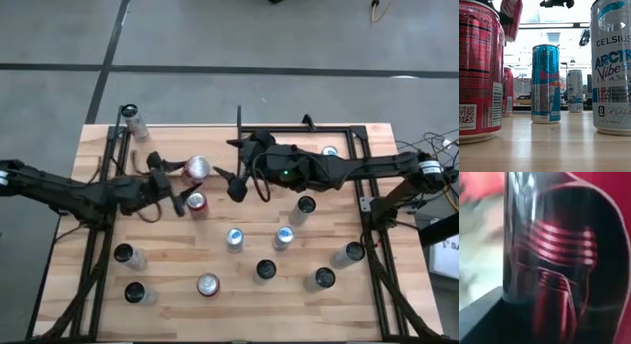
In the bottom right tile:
Distance (pixel 509,321, the red cola can at 614,242) ... 4.2 centimetres.
Distance (pixel 612,295, pixel 616,249) ... 1.2 centimetres.
Distance (pixel 474,317, pixel 604,202) ... 4.8 centimetres.
Distance (pixel 499,264, pixel 480,228) ... 166.0 centimetres.
pixel 616,249 z-depth ... 6.6 centimetres.
closer to camera (pixel 499,264 vs the red cola can at 614,242) ... The red cola can at 614,242.
depth to pixel 509,321 ... 8.6 centimetres.
distance from camera to pixel 604,202 ... 6.4 centimetres.
